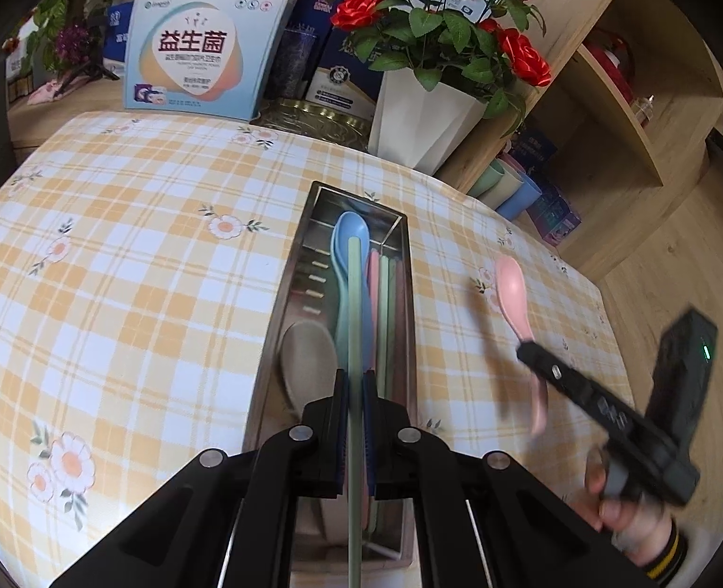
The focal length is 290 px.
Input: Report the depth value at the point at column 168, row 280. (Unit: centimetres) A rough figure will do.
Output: 18 centimetres
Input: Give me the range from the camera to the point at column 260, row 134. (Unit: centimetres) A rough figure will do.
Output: 34 centimetres
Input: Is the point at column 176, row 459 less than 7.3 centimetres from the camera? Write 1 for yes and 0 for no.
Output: 0
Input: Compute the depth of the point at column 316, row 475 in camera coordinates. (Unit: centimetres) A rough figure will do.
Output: 7 centimetres
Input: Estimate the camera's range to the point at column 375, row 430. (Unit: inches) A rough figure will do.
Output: 3 inches
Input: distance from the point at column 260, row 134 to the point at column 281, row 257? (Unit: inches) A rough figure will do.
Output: 9 inches
